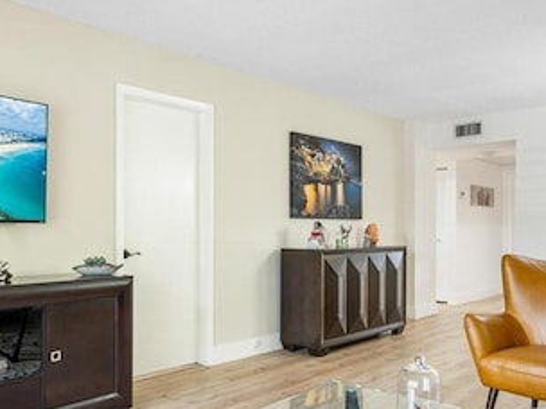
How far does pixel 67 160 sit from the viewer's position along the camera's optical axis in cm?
330

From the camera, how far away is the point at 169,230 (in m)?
4.09

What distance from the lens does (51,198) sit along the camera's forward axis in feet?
10.5

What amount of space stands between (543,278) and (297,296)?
1984mm

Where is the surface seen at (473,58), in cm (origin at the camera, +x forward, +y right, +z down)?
(433, 153, -112)

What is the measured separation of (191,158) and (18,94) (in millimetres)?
1465

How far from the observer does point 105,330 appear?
2.88 meters

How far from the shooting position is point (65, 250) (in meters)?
3.25

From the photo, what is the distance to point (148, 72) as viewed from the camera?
12.6 feet

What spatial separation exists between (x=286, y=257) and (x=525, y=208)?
3.08m

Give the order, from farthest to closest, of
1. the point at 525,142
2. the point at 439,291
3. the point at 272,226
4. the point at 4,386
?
the point at 439,291, the point at 525,142, the point at 272,226, the point at 4,386

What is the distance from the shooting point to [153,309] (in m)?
3.92

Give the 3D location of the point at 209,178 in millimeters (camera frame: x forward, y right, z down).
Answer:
(4248, -518, -197)

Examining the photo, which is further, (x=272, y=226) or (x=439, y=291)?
(x=439, y=291)

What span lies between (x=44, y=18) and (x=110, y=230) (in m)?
1.36

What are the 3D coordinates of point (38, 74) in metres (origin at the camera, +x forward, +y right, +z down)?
(3.21, -1.42, -0.78)

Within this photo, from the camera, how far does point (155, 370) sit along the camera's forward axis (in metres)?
3.88

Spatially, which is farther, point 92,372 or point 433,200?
point 433,200

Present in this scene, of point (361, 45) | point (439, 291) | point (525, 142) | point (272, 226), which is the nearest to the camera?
point (361, 45)

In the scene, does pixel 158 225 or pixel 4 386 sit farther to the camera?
pixel 158 225

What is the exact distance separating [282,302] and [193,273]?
37.3 inches

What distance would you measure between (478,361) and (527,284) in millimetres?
675

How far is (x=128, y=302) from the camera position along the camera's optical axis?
9.84 feet
